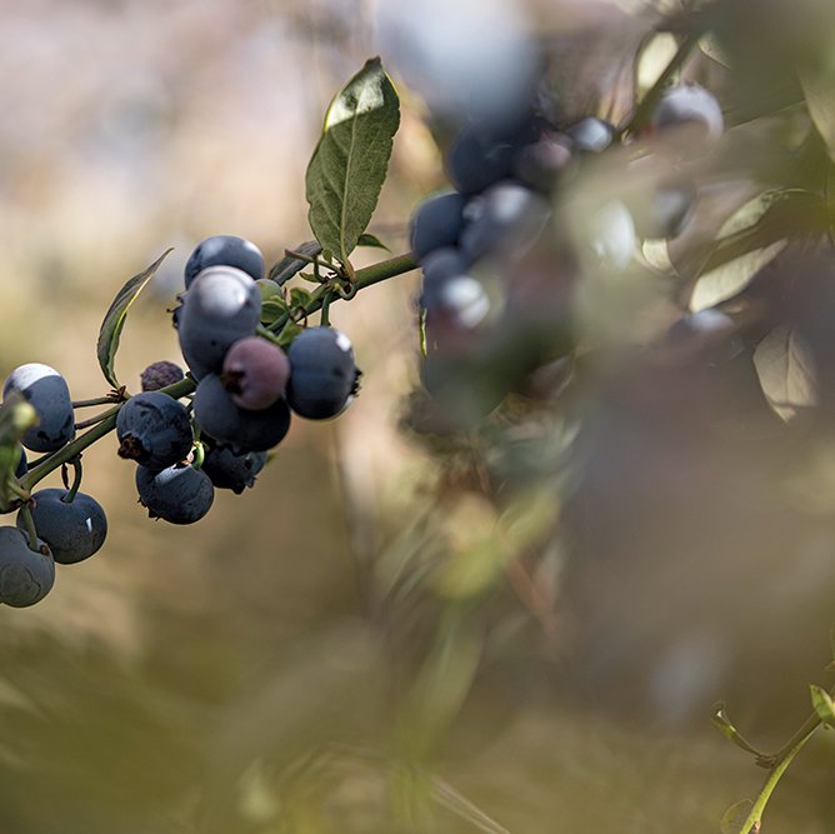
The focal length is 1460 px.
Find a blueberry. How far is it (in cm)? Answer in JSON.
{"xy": [216, 316], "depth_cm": 23.1}
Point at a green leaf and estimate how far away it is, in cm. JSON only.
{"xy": [353, 160], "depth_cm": 25.2}
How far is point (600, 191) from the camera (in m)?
0.187
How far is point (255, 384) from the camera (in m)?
0.228
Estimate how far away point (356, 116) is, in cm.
24.6
